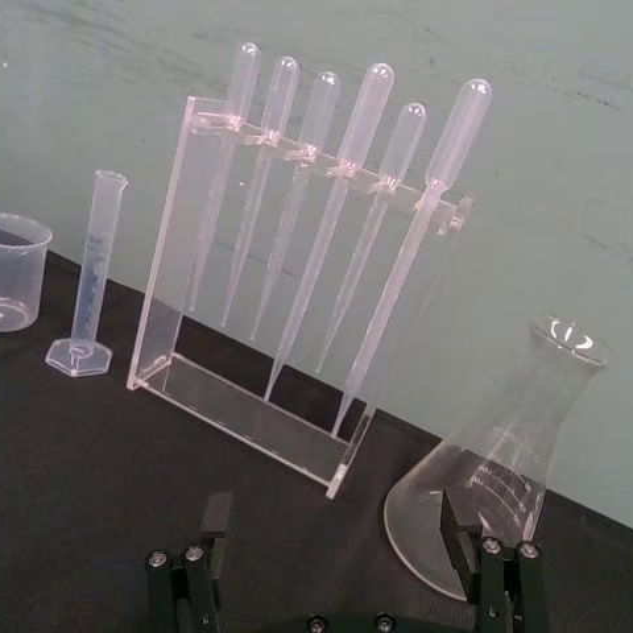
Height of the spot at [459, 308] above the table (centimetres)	2.4
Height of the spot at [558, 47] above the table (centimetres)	31.4
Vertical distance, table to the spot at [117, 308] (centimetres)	0.0
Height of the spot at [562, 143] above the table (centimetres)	23.4
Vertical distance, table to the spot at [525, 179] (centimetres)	18.8
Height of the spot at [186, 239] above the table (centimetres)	10.9
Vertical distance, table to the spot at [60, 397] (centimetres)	0.0
